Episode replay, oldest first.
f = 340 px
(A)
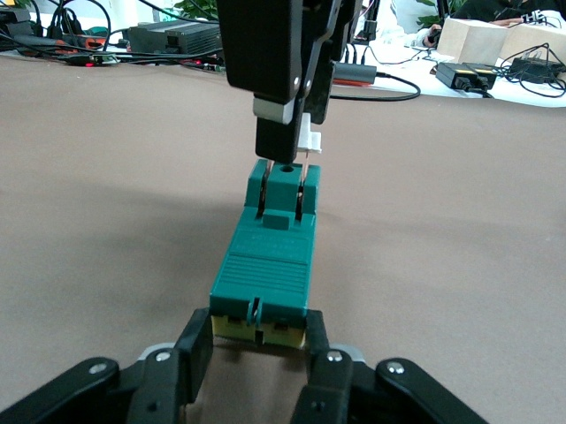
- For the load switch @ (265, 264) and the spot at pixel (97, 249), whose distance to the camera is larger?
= spot at pixel (97, 249)
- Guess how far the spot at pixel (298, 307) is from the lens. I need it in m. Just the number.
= 0.145
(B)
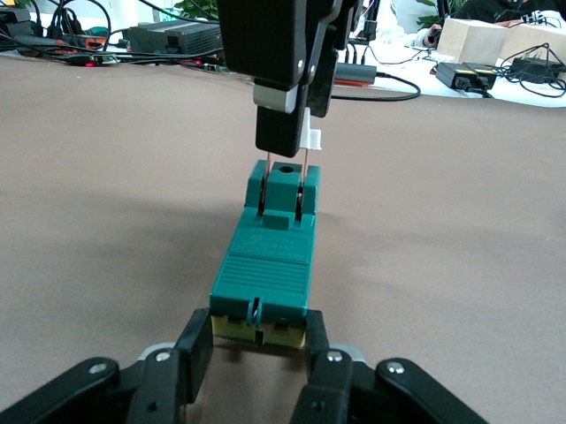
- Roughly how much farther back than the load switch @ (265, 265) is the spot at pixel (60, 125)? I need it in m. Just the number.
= 0.206
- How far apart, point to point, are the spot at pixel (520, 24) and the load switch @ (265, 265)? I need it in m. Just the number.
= 1.016
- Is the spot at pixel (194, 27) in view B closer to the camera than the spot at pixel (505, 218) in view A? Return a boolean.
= false
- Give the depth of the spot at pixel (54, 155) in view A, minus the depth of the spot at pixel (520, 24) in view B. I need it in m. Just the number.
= -0.523
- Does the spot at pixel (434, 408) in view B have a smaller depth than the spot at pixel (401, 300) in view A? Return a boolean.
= true
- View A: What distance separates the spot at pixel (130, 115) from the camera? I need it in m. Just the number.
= 0.404
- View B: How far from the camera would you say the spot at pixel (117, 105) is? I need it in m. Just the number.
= 0.435
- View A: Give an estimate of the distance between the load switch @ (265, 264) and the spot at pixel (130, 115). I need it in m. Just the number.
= 0.330
